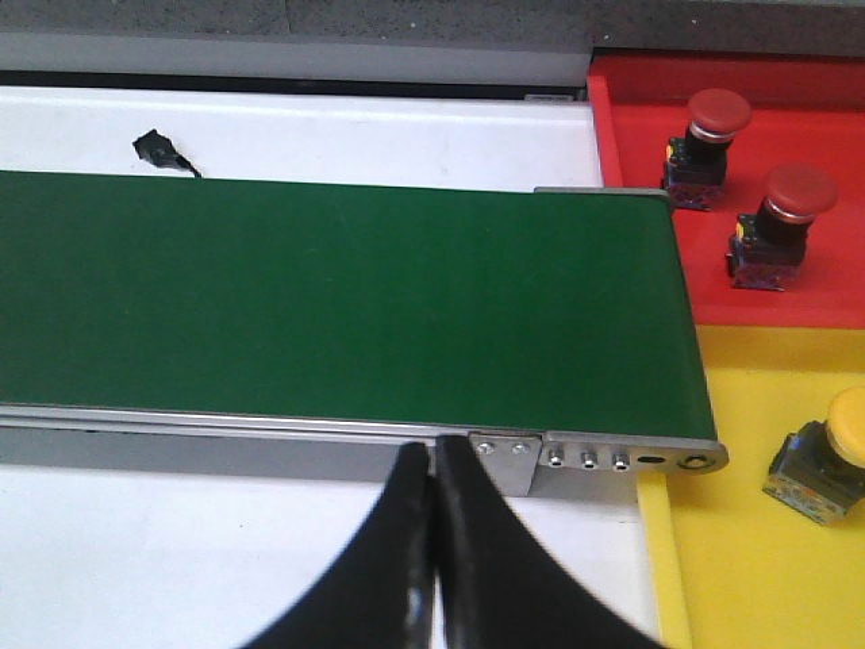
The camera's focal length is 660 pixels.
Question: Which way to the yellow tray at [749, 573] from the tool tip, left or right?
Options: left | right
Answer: right

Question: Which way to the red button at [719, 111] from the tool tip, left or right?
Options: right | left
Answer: right

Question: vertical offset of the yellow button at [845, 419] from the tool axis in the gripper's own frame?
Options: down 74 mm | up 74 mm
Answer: down 74 mm

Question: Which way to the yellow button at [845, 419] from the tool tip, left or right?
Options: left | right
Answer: right

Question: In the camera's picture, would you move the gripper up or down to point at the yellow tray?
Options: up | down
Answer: down

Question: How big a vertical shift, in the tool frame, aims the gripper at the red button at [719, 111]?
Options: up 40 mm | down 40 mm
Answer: up 40 mm

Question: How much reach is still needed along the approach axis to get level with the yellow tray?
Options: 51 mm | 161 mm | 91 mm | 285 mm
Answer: 161 mm

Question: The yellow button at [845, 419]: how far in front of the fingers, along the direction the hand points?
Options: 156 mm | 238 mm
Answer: 156 mm

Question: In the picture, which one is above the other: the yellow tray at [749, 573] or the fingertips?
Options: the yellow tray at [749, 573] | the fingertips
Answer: the fingertips

